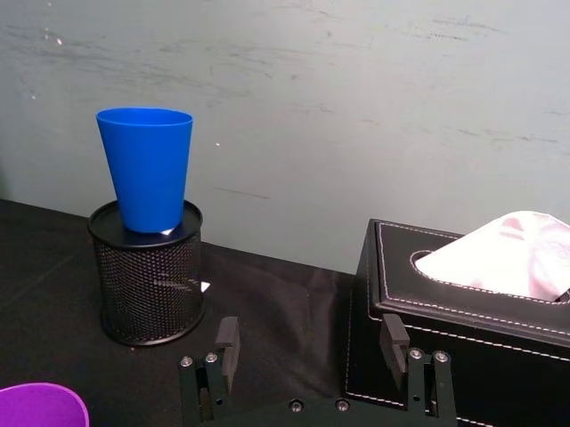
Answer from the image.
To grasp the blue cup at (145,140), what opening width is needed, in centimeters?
roughly 5.1cm
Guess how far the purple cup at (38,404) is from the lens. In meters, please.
roughly 0.159m
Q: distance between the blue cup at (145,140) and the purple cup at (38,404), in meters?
roughly 0.149m
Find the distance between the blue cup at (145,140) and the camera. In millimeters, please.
roughly 219mm
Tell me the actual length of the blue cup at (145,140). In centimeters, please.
roughly 9.7cm
